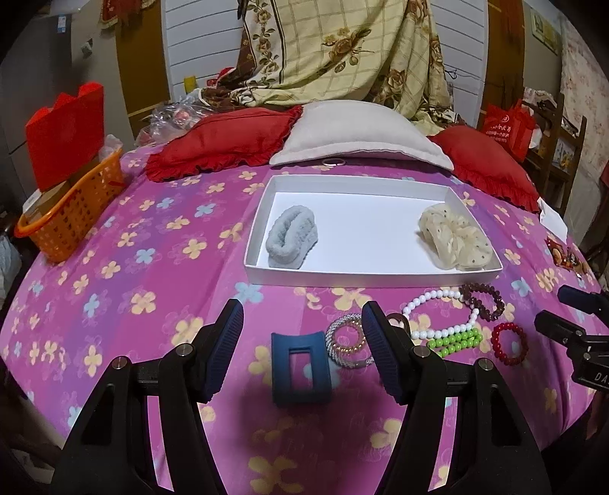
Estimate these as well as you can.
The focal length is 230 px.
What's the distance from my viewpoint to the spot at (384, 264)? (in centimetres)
28.6 centimeters
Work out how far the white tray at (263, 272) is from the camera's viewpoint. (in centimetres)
25.0 centimeters
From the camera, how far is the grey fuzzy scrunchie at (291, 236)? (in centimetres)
26.1 centimeters
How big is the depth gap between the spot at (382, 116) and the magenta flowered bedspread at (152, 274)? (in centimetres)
19.4 centimeters
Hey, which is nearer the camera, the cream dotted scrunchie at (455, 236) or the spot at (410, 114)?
The cream dotted scrunchie at (455, 236)
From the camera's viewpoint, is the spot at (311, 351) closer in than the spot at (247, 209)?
Yes
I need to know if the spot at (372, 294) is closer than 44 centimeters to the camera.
Yes
